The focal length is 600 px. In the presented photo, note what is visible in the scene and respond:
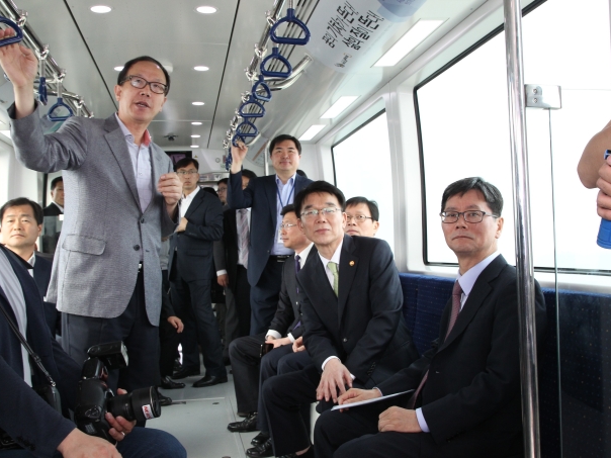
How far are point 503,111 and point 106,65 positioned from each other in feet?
12.8

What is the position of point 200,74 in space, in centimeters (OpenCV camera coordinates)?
(-108, -160, 617)

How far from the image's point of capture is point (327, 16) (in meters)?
3.62

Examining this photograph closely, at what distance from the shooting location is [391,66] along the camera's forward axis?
4641mm

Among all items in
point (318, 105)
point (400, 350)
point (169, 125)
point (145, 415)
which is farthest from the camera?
point (169, 125)

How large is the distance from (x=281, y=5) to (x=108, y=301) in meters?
1.94

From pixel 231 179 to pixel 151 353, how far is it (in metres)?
2.39

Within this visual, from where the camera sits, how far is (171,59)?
5.70 m

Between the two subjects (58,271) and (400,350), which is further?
(400,350)

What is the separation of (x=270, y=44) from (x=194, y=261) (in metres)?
2.12

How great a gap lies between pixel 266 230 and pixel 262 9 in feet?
5.66

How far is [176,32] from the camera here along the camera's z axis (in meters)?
5.00

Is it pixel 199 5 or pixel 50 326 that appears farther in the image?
pixel 199 5

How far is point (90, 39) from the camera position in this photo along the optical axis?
510 centimetres

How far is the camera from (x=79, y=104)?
5670 millimetres

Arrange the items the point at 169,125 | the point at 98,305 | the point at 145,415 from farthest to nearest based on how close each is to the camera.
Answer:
the point at 169,125 > the point at 98,305 > the point at 145,415

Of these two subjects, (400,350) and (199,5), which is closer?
(400,350)

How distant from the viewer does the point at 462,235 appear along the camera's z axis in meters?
2.47

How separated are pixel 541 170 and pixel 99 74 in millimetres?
5393

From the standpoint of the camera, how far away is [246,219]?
6005mm

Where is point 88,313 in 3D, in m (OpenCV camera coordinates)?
(-0.88, 0.34, 2.41)

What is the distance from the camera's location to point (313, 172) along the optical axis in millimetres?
7986

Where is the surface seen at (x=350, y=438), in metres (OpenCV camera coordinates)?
(0.19, 0.90, 2.56)
